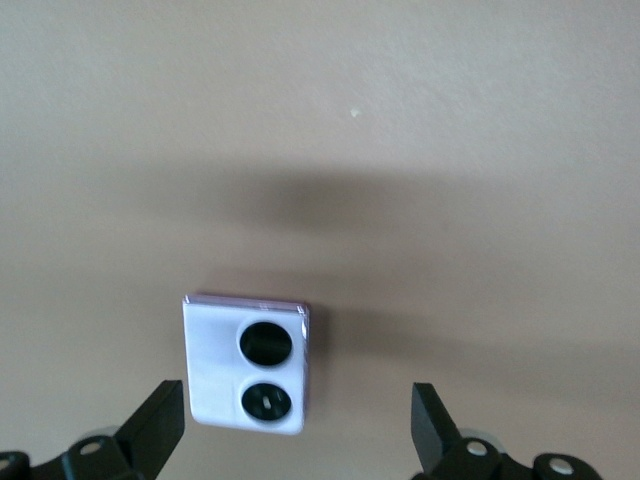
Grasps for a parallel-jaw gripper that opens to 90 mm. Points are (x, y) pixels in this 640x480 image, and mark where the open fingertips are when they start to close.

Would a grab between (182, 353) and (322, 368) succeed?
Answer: Yes

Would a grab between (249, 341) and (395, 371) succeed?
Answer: No

